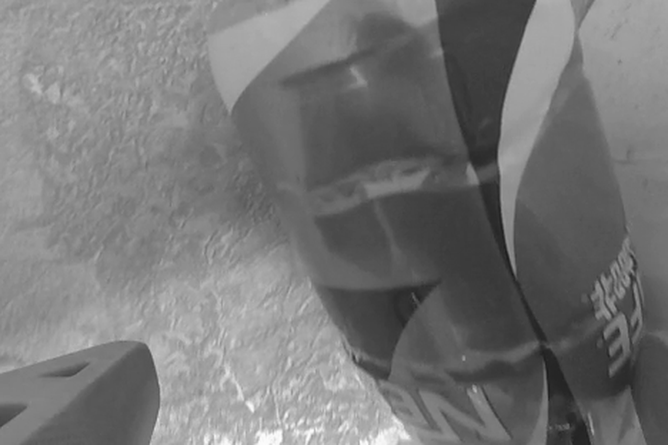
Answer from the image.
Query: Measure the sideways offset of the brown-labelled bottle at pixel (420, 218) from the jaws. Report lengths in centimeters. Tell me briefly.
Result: Approximately 0.4 cm right.
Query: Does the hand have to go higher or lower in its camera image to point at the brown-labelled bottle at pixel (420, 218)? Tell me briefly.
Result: Head up to aim at the brown-labelled bottle at pixel (420, 218).
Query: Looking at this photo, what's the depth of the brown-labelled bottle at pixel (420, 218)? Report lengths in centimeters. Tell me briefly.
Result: I'd estimate 7.5 cm.
